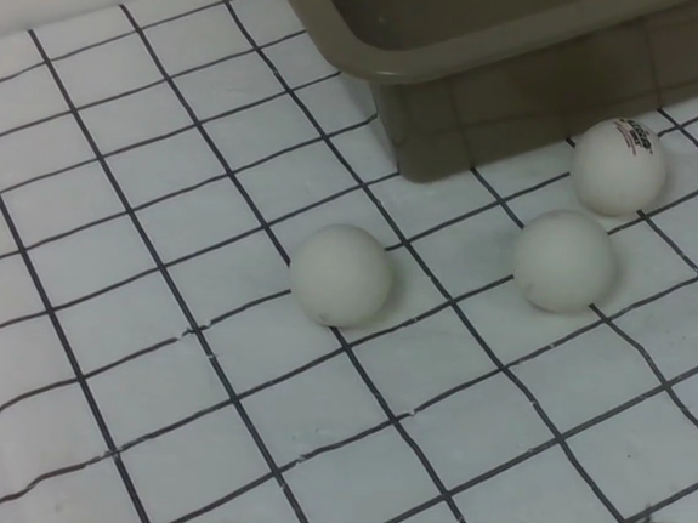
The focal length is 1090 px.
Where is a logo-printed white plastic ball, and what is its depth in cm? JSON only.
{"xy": [618, 155], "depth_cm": 44.6}
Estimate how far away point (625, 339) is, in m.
0.430
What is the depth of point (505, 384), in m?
0.419
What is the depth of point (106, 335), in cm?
44.0
